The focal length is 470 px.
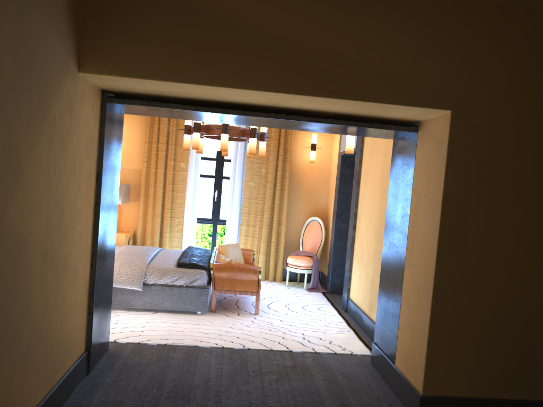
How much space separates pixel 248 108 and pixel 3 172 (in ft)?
6.89

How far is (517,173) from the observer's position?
3290 millimetres

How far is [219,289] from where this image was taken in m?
5.68

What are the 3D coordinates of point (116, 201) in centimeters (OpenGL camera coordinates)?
(-136, 10, -412)

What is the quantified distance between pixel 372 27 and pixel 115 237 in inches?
107

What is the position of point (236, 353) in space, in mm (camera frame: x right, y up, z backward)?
(-331, -1312, -4410)

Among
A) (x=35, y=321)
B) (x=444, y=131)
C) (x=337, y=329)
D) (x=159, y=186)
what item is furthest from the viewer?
(x=159, y=186)

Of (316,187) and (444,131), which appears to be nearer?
(444,131)

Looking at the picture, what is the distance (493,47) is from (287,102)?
1462 millimetres

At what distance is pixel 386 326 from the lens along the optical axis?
13.6 ft

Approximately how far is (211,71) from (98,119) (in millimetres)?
1033

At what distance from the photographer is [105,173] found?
3683mm

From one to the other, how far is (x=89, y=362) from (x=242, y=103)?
7.68 feet

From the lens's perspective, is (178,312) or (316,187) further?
(316,187)

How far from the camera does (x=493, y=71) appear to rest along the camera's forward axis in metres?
3.23

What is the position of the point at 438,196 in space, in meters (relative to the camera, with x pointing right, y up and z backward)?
(1.18, 0.12, -3.32)

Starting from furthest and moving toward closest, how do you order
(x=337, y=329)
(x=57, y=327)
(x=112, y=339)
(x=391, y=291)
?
(x=337, y=329), (x=112, y=339), (x=391, y=291), (x=57, y=327)

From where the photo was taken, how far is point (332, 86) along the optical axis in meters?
3.14

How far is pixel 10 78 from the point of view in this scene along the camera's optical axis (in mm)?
2119

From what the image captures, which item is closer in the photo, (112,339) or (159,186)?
(112,339)

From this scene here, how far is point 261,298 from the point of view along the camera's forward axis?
6.63 meters

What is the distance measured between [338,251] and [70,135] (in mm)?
5045

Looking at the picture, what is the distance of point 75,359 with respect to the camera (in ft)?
11.2
